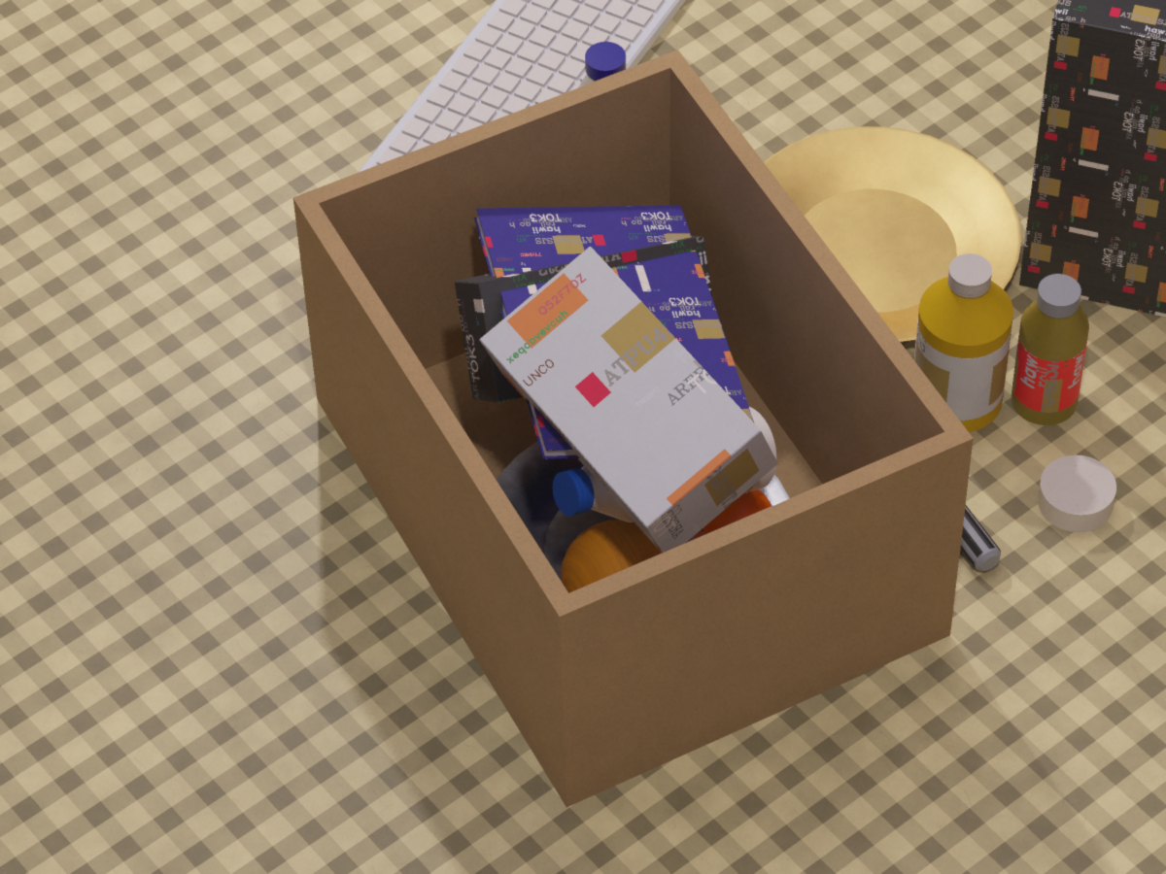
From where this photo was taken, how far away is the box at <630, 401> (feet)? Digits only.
7.4
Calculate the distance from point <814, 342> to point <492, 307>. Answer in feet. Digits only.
0.7
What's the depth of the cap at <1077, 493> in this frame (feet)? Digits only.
8.1
